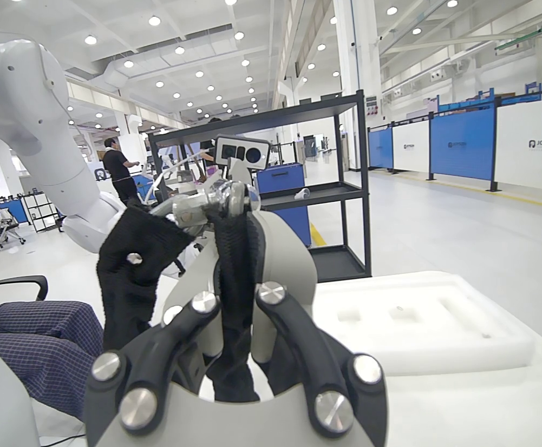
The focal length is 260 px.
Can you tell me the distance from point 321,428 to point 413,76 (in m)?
6.787

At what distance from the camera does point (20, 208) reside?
437.7cm

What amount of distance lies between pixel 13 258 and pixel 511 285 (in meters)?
5.228

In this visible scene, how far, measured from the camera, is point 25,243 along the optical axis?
152.46 inches

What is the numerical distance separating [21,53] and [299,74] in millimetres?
6584

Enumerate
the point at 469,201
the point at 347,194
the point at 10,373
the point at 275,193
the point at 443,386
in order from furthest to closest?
the point at 469,201
the point at 275,193
the point at 347,194
the point at 443,386
the point at 10,373

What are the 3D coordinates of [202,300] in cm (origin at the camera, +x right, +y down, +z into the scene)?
(-2.5, 2.8, 8.9)

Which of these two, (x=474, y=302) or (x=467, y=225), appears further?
(x=467, y=225)

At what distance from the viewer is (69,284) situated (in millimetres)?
2198

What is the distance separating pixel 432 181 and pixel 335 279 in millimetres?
3635

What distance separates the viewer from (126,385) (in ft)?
0.197

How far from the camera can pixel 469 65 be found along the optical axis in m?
4.826

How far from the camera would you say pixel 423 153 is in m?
4.123

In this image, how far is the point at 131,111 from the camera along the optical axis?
5962 mm

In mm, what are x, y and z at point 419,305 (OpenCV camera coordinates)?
(262, 146, 470)

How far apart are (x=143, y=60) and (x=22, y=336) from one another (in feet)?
21.979

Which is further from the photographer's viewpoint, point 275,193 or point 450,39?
point 450,39

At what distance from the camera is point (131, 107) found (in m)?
5.982

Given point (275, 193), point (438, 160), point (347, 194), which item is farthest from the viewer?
point (438, 160)

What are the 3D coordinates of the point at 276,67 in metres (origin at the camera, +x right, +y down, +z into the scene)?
(0.093, -3.770, 6.347)

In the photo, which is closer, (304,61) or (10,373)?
(10,373)

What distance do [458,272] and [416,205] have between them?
1.529 metres

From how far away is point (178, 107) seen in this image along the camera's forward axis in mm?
6390
